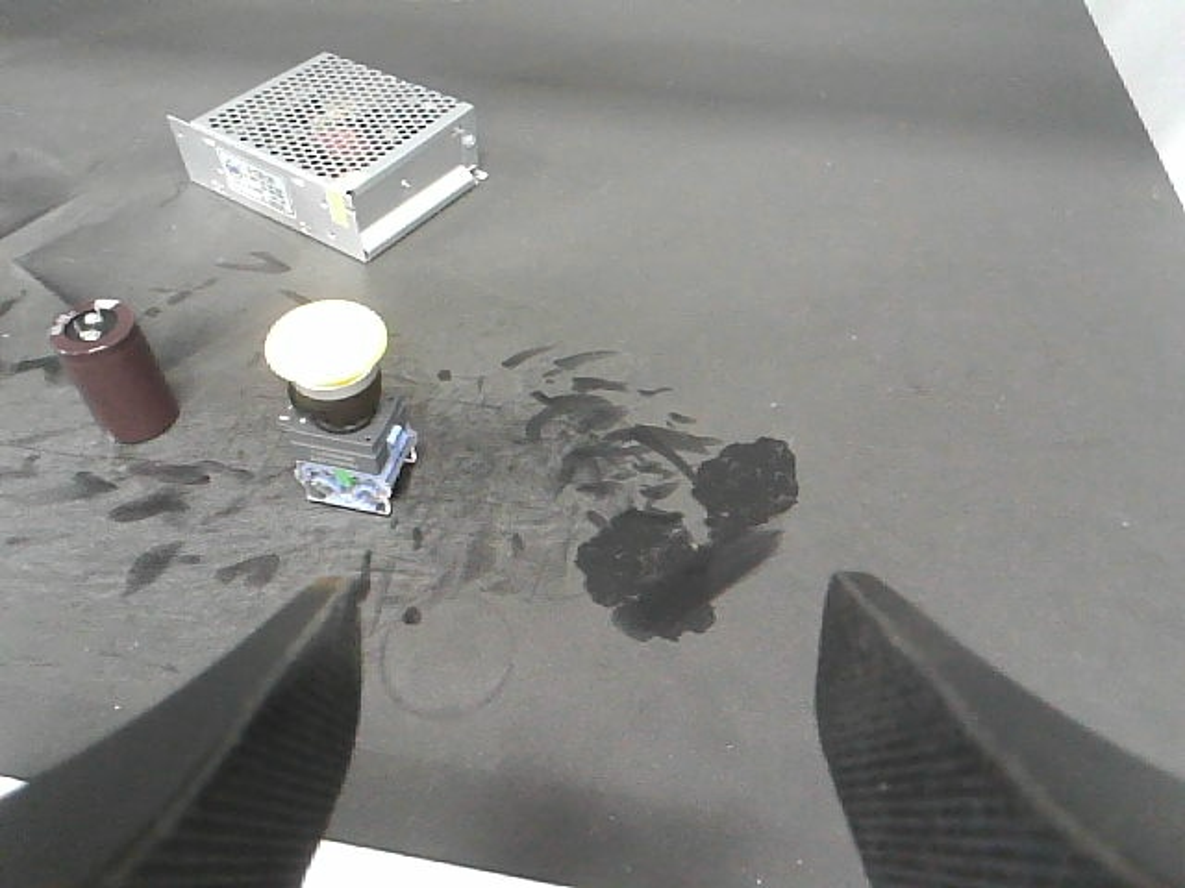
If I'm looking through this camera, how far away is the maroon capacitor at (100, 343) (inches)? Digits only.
13.2

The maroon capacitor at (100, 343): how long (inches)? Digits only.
2.2

